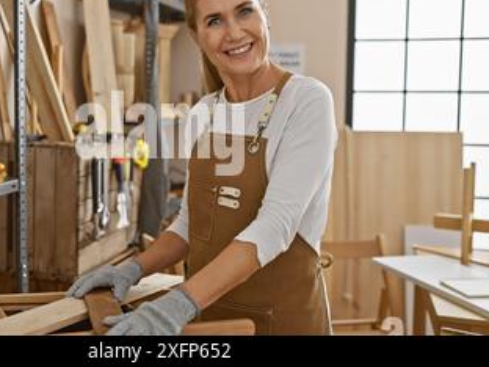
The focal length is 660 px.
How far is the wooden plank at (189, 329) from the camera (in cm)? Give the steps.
Opposite edges: (54, 331), (255, 331)
Actual span ≈ 32.7 cm
Span in the image = 255 − 54 = 201 px
Depth = focal length × actual span ÷ span in the image = 660 × 32.7 ÷ 201 = 107.4 cm
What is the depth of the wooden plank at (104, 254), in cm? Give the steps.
Opposite edges: (77, 264), (130, 236)
Actual span ≈ 22.3 cm
Span in the image = √((130 − 77)² + (264 − 236)²) = 60 px
Depth = focal length × actual span ÷ span in the image = 660 × 22.3 ÷ 60 = 245.3 cm
